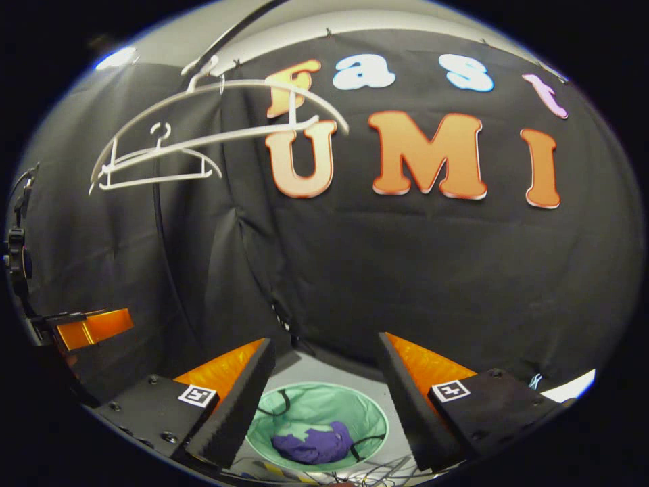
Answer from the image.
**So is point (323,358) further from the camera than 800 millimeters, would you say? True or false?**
true

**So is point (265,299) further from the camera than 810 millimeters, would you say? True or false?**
true

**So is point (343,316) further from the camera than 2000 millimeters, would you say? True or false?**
false

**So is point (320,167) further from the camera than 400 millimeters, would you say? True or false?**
true

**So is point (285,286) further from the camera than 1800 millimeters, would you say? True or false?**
false

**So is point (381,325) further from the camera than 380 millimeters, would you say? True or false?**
true

